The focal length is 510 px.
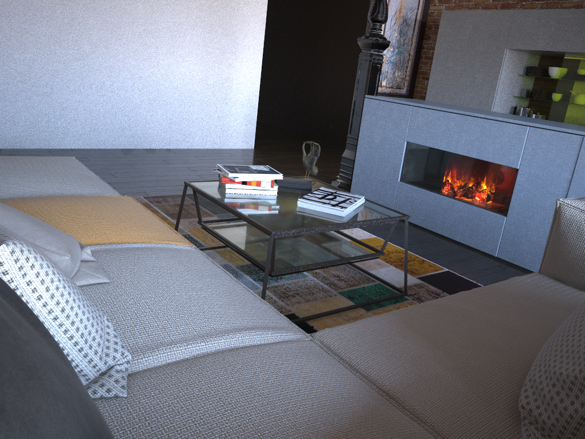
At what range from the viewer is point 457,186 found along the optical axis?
3.34m

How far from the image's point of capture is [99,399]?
90 cm

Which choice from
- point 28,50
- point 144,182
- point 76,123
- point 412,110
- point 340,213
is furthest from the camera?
point 76,123

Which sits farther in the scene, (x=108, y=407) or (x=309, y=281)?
(x=309, y=281)

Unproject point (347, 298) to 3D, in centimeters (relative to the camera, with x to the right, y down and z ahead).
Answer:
(25, 35, 233)

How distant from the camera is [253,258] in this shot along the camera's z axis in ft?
6.86

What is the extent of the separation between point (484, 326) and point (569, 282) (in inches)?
25.4

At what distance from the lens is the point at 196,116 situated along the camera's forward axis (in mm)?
5447

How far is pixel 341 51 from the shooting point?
22.4 feet

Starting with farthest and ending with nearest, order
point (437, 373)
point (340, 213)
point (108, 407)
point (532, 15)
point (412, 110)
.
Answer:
point (532, 15) > point (412, 110) > point (340, 213) > point (437, 373) > point (108, 407)

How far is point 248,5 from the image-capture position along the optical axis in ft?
17.7

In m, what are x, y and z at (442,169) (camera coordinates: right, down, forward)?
(1.01, -0.36, 3.42)

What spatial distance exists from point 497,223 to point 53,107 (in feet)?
12.8

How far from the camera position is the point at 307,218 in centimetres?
208

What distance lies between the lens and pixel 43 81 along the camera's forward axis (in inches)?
177

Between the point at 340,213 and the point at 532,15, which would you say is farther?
the point at 532,15

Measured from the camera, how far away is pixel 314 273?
2565mm

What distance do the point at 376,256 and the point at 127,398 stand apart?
1.59m

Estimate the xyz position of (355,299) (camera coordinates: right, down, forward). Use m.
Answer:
(0.29, 0.35, 2.33)

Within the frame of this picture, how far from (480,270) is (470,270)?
8 cm

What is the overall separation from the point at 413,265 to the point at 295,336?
5.68 ft

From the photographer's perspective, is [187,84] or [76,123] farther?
[187,84]

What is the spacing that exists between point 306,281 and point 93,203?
104cm
